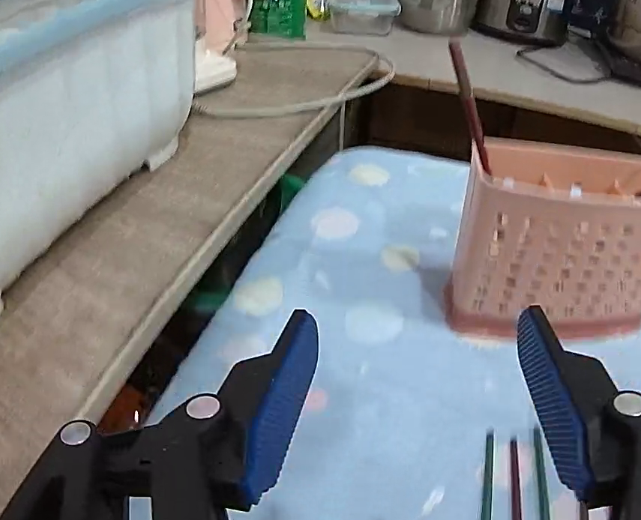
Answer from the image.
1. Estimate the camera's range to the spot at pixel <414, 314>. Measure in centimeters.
~38.0 centimeters
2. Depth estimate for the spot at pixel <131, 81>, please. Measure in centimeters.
~32.2 centimeters
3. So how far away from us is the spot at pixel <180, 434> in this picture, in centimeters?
~7.7 centimeters
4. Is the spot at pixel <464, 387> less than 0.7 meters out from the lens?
Yep
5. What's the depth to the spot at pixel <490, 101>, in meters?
~0.742 meters
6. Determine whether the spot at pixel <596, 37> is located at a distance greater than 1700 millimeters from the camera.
Nope
